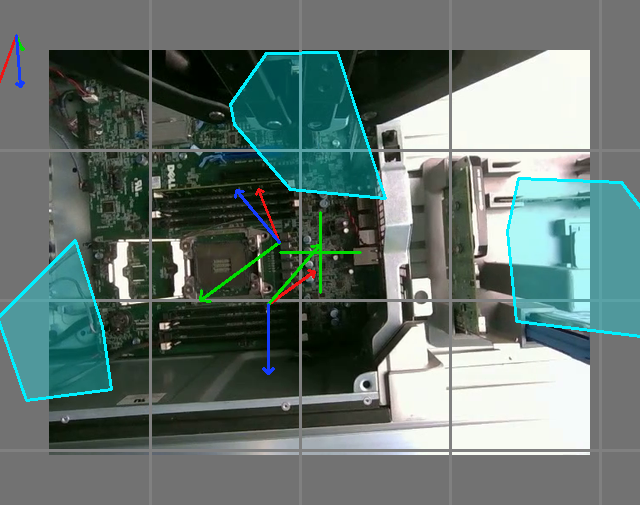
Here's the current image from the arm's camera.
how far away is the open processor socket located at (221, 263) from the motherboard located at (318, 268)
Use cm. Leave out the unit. 10
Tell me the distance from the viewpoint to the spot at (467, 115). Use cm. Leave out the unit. 37
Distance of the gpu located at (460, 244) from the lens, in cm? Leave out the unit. 31
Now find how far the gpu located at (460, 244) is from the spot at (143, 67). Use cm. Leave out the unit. 29
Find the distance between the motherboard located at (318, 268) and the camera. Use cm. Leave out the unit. 35
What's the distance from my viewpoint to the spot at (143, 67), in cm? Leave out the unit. 8
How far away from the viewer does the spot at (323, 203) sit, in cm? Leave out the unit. 35
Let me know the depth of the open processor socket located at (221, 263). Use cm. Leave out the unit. 35
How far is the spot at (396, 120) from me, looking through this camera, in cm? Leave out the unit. 20
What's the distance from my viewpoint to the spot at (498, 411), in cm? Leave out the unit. 37
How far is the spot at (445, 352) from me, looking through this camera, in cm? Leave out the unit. 37
